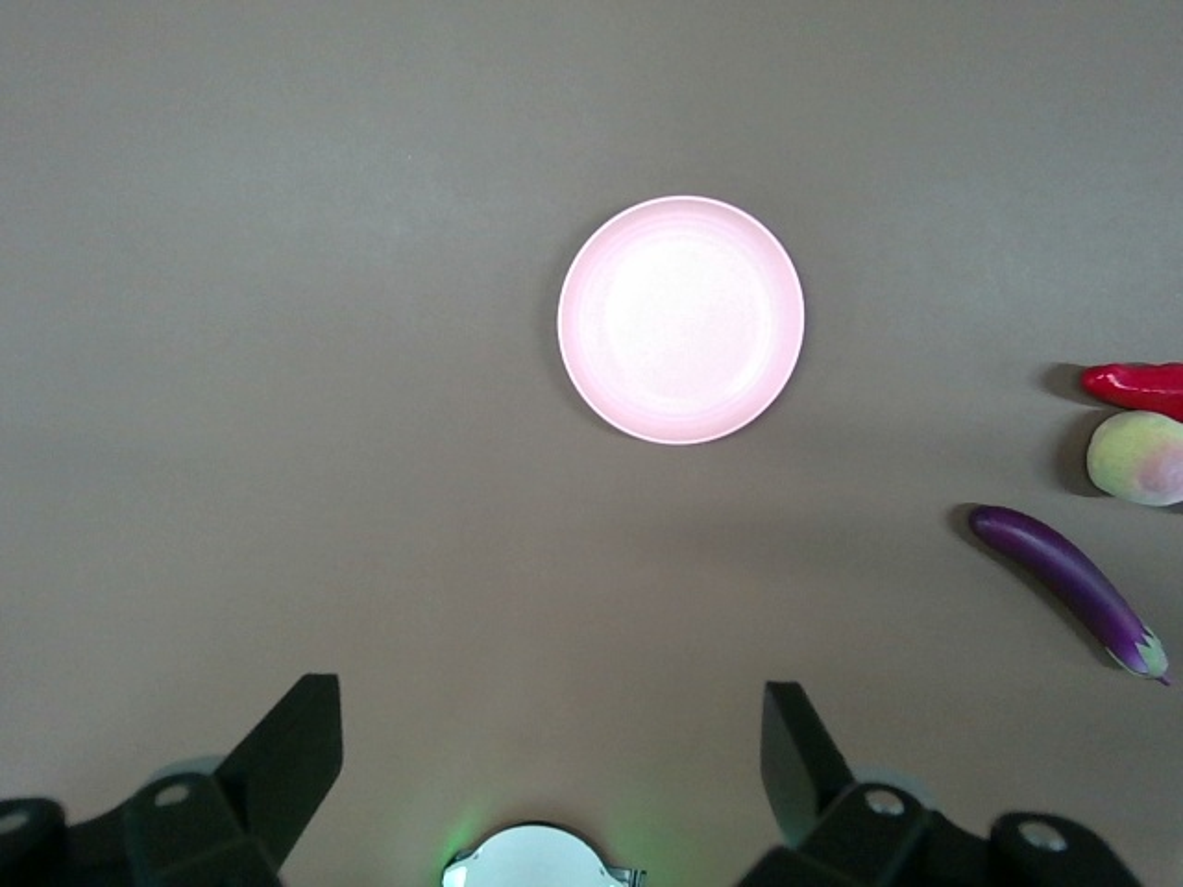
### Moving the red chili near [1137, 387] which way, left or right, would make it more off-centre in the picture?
right

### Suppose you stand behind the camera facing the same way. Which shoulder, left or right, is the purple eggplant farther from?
left

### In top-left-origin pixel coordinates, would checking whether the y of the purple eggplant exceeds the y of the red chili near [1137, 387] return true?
yes

